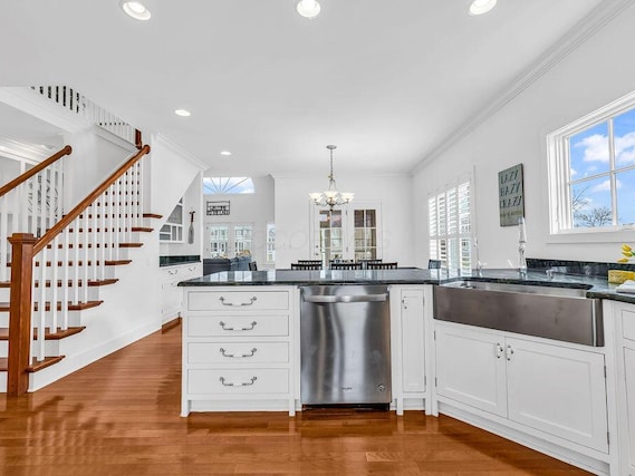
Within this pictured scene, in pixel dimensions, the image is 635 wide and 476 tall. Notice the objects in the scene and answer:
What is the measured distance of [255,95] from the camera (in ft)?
11.0

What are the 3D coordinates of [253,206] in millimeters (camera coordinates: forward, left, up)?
(8978, 1700, 836)

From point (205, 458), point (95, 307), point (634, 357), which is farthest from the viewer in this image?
point (95, 307)

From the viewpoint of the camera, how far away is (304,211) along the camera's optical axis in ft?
22.9

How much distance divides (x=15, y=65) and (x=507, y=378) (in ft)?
13.7

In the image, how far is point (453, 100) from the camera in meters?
3.51

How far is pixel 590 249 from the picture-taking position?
7.65 feet

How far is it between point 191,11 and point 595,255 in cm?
313

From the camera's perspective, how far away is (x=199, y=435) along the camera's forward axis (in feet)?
6.50

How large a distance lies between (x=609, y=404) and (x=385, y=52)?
2.59 m

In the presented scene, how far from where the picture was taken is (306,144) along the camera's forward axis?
4981 mm

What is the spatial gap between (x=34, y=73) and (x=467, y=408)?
4153 millimetres

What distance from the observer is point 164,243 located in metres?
5.56

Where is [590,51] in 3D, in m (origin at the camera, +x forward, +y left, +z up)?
(2.32, -1.90, 1.29)

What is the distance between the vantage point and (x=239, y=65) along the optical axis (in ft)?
9.15

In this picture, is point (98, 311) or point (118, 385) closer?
point (118, 385)

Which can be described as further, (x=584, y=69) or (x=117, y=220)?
(x=117, y=220)

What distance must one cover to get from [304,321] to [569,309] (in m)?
1.44

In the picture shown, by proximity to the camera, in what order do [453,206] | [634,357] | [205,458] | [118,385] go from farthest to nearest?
[453,206] → [118,385] → [205,458] → [634,357]

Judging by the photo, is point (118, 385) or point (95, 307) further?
point (95, 307)

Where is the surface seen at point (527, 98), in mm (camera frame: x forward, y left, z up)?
(3004, -1886, 1254)

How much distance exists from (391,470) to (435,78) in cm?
302

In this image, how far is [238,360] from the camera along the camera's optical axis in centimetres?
216
